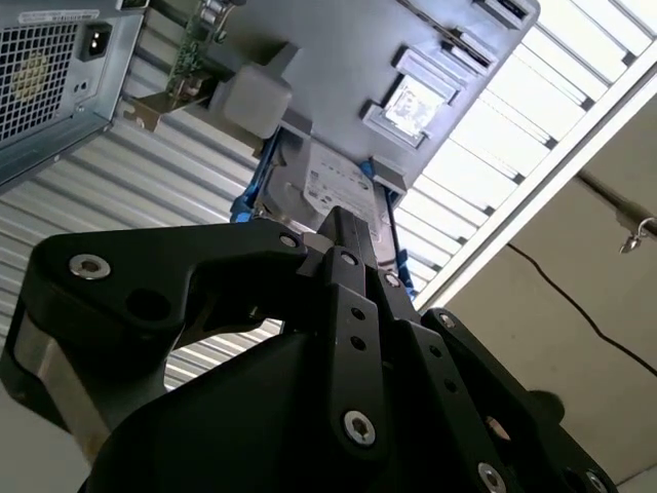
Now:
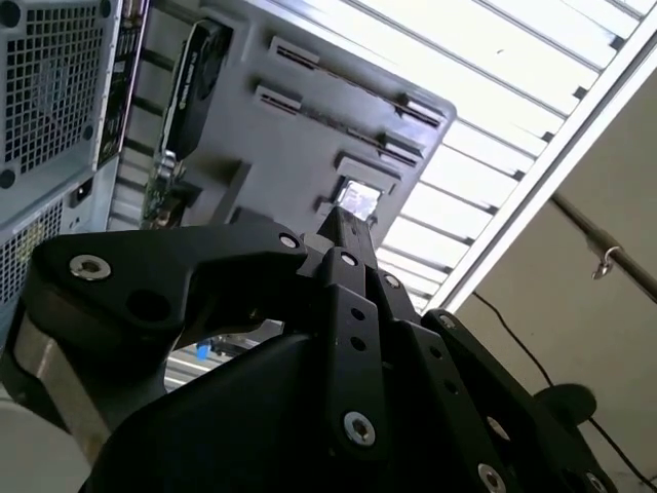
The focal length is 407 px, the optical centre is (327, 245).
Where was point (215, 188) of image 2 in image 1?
[249, 73]
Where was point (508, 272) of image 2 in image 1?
[498, 271]
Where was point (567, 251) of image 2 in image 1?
[558, 254]
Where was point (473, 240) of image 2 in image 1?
[523, 178]
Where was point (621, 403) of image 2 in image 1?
[588, 414]
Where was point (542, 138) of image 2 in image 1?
[622, 59]
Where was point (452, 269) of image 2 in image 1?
[493, 210]
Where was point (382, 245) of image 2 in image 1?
[423, 174]
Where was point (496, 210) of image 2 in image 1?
[555, 143]
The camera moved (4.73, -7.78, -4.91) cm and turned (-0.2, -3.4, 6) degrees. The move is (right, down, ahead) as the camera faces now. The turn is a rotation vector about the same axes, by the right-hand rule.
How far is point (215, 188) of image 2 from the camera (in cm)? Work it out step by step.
In image 1: (249, 73)
Lens distortion: small
Corrected for the turn = (249, 73) rotated by (0.2, 3.4, -6) degrees = (256, 81)
Shift in y = 81 - 188 = -107 px
Pixels from centre = 81 - 245 = -164 px
Depth = (focal length * move down - pixels from centre * move ahead) / shift = (407 * (-7.78) - (-164) * (-4.91)) / (-107) = (-3166.46 - 805.24) / (-107) = -3971.7 / (-107) = 37.1 cm
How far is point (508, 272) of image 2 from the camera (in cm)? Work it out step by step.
In image 1: (498, 271)
Lens distortion: small
Corrected for the turn = (498, 271) rotated by (0.2, 3.4, -6) degrees = (529, 250)
Shift in y = 250 - 272 = -22 px
Pixels from centre = 250 - 245 = 5 px
Depth = (focal length * move down - pixels from centre * move ahead) / shift = (407 * (-7.78) - 5 * (-4.91)) / (-22) = (-3166.46 - (-24.55)) / (-22) = -3141.91 / (-22) = 142.8 cm
